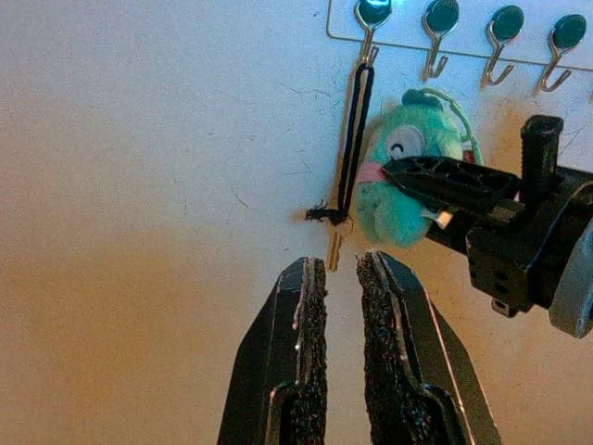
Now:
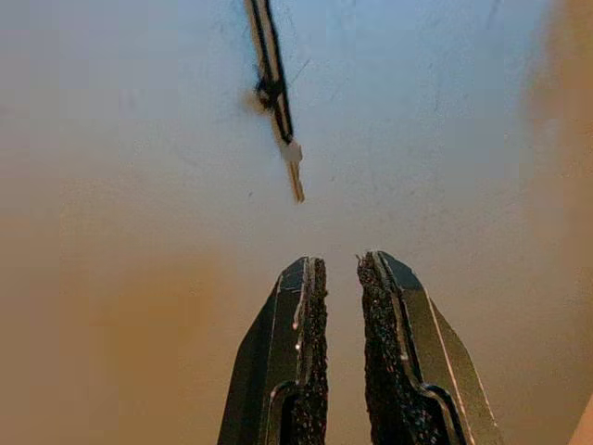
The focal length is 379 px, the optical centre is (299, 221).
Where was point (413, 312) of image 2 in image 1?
on the gripper
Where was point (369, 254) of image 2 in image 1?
on the gripper
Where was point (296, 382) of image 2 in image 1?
on the gripper
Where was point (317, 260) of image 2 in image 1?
on the gripper
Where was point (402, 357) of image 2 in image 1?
on the gripper
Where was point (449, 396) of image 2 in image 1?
on the gripper
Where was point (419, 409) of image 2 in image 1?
on the gripper
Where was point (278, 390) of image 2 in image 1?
on the gripper
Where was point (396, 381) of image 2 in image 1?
on the gripper
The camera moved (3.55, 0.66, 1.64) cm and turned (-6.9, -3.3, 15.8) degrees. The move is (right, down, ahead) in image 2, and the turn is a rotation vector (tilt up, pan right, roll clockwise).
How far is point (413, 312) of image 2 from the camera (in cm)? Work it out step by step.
Match in image 1: it moves with the camera, so can't triangulate
Depth ~ 7.7 cm
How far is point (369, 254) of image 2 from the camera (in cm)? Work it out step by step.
Match in image 1: it moves with the camera, so can't triangulate
Depth ~ 10.5 cm
